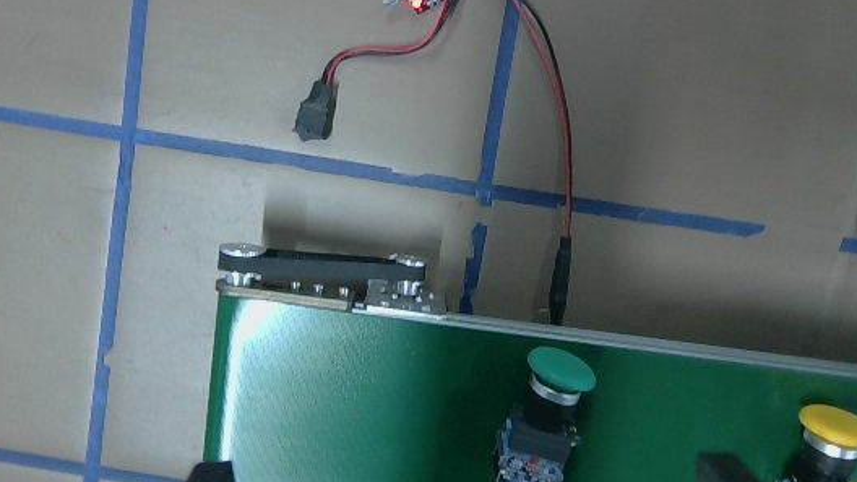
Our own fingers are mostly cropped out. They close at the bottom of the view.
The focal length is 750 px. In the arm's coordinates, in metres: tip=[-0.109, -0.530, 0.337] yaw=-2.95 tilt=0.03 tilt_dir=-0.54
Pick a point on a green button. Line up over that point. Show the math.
Green button: pixel (555, 367)
Spot straight below the gripper: (434, 242)
Gap right in the picture ≈ 0.063 m
Gap up in the picture ≈ -0.057 m
Picture right, in the arm's axes = (cos(yaw), sin(yaw)) = (cos(-2.95), sin(-2.95)) = (-0.982, -0.190)
Picture up, in the arm's axes = (-sin(yaw), cos(yaw)) = (0.190, -0.982)
Move = gap right * picture right + gap up * picture up = 0.063 * (-0.982, -0.190) + (-0.057) * (0.190, -0.982) = (-0.073, 0.044) m
New position = tip + move = (-0.109, -0.530) + (-0.073, 0.044) = (-0.182, -0.486) m
Length of the move = sqrt((-0.073)^2 + 0.044^2) = 0.085 m
Lined up already (within 0.02 m)? 0.085 >= 0.02, so no
